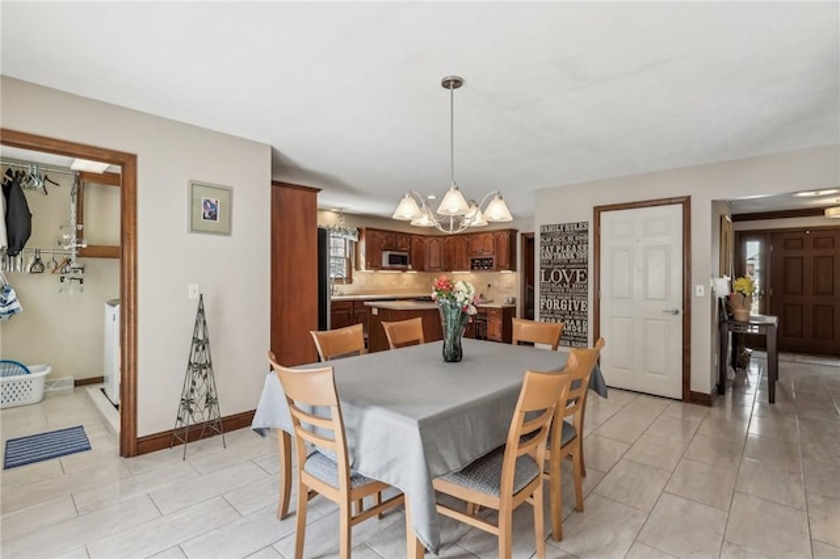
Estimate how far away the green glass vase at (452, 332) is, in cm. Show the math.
Edge pixels: (453, 303), (457, 362)
Real span ≈ 35.7 cm
Apparent span = √((457 - 453)² + (362 - 303)²) = 59 px
Focal length ≈ 420 px
Depth = focal length · real span / apparent span = 420 · 35.7 / 59 = 254.1 cm
